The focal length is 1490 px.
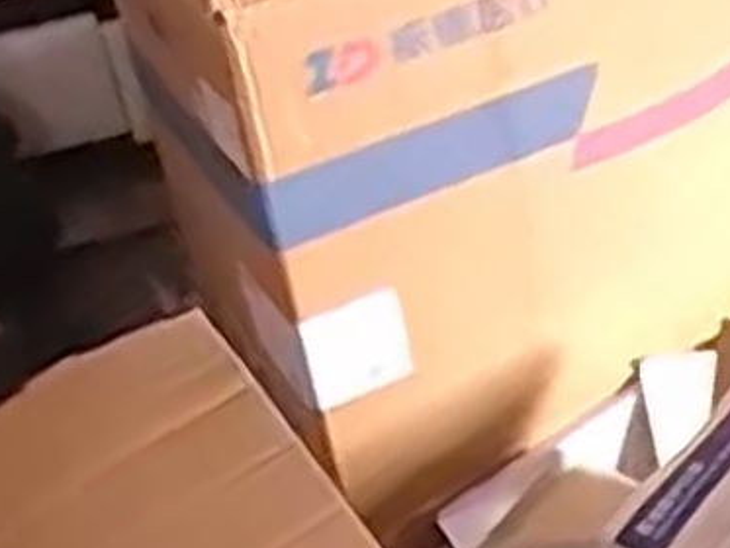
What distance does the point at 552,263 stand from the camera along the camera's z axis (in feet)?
4.122

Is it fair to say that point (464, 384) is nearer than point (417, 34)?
No

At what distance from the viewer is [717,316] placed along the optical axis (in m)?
1.336

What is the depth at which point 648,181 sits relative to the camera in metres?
1.259

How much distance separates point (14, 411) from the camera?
2.399 ft

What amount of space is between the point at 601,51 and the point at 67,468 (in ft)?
2.041

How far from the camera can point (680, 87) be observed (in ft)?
4.029

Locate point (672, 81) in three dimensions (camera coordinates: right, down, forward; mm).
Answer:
(256, -161, 1222)

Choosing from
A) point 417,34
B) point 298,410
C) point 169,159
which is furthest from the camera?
point 169,159

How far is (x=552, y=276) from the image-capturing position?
1262 mm

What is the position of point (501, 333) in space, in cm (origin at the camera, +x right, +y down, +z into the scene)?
(11.6, 5.1, 126.6)

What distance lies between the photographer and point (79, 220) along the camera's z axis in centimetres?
172.8

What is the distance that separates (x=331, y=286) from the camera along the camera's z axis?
1.173 metres

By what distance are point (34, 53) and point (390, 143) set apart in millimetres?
719

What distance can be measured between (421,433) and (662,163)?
12.17 inches

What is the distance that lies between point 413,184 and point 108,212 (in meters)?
0.673

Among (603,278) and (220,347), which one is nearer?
(220,347)

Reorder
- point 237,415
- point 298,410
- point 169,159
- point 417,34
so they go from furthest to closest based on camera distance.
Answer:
1. point 169,159
2. point 298,410
3. point 417,34
4. point 237,415

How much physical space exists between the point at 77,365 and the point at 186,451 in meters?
0.082

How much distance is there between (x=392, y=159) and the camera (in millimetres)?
1140

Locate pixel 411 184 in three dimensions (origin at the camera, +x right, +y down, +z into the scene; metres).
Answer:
(0.037, -0.069, 1.156)

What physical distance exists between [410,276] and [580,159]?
0.173 metres

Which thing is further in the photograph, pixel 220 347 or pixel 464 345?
pixel 464 345
